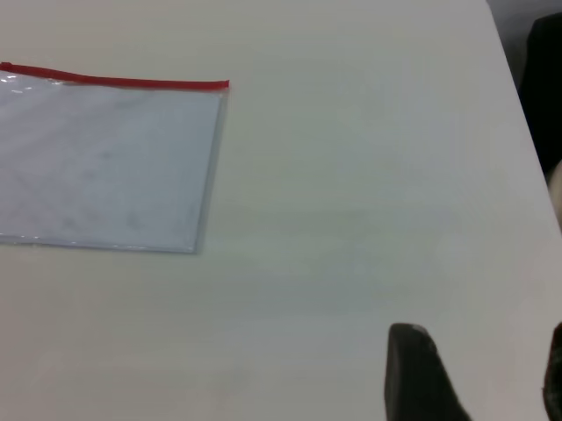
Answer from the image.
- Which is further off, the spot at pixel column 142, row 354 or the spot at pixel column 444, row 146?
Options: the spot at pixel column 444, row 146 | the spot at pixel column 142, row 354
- the spot at pixel column 444, row 146
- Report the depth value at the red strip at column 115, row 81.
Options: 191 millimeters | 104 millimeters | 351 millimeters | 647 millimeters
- 647 millimeters
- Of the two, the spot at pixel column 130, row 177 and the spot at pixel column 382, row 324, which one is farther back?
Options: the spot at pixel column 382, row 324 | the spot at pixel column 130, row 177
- the spot at pixel column 130, row 177
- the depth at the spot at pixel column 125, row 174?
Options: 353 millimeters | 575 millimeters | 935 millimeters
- 575 millimeters
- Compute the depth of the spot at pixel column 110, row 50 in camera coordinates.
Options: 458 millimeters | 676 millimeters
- 676 millimeters
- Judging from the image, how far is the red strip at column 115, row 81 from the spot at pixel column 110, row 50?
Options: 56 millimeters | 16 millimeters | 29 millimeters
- 56 millimeters
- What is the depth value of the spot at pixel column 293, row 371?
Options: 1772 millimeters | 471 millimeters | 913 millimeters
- 471 millimeters
